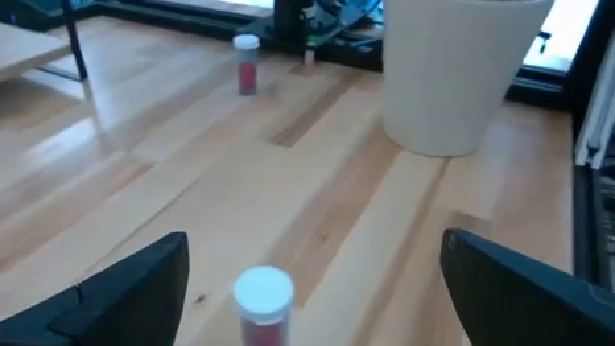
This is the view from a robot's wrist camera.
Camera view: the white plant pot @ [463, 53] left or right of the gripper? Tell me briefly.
Right!
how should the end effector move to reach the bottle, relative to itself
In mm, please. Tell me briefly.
Shift 15mm left, 66mm down and 53mm forward.
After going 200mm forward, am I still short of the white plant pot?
Yes
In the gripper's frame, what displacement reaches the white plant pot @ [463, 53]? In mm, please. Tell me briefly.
Move the gripper 133mm right, 32mm up and 242mm forward.
